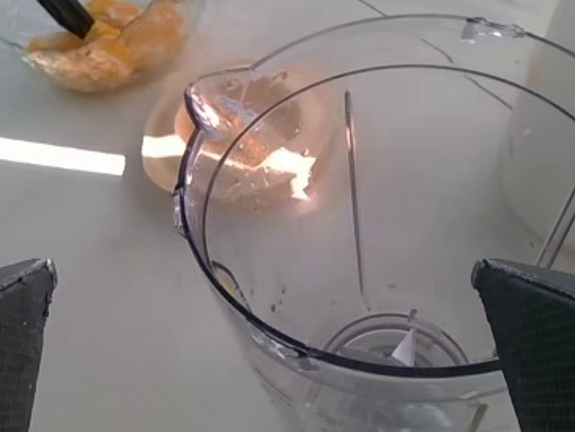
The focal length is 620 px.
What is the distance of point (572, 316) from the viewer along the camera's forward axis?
80 millimetres

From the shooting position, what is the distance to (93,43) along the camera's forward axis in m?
0.451

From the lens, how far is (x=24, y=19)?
1.648 ft

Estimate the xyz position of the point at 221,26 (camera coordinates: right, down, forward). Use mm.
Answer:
(-57, -159, 523)

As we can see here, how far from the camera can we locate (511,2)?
19.64 inches

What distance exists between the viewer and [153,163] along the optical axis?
406 mm

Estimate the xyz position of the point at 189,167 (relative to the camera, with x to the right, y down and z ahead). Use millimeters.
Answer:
(-29, -14, 179)

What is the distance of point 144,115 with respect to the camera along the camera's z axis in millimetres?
466

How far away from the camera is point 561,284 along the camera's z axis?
0.281ft

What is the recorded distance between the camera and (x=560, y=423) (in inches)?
3.23

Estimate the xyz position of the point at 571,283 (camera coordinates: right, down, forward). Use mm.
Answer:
(36, 9, 86)

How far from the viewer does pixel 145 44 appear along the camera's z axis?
46.9 centimetres
